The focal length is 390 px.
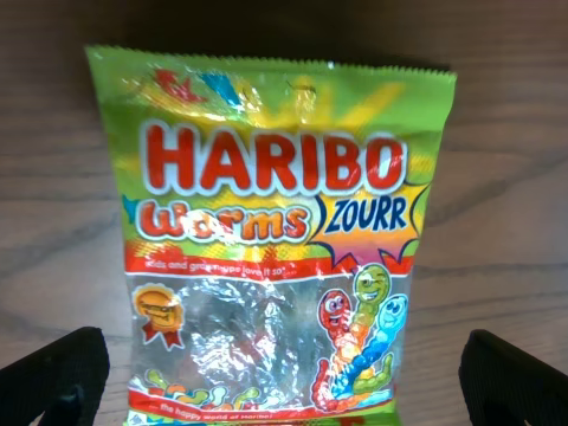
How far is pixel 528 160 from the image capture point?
0.188m

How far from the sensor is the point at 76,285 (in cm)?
17.3

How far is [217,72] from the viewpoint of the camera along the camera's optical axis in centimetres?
13.0

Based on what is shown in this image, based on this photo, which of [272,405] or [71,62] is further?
[272,405]

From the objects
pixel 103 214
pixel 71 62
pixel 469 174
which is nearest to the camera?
pixel 71 62

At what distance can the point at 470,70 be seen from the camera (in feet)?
0.550

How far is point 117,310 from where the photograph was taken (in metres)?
0.181

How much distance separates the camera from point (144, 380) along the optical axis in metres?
0.167

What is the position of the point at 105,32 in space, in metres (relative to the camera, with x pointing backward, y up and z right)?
(-0.141, 0.067, -0.066)

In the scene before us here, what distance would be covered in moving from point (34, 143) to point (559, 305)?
28.3cm

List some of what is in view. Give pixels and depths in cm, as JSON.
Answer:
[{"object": "bag", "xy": [271, 225], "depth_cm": 14.8}]

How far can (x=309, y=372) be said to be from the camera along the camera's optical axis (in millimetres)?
171

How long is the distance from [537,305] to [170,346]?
0.670 ft

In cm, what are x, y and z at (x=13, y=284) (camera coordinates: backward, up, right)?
(-16.8, -3.2, -12.0)

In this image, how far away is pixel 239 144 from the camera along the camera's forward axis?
138 mm

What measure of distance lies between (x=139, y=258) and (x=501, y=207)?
0.571 feet

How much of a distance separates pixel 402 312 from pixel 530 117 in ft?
0.361

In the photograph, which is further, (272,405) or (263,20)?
(272,405)
